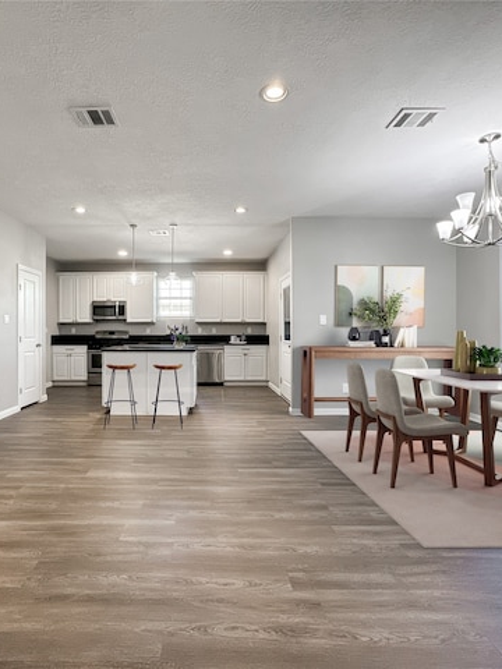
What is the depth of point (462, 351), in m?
3.699
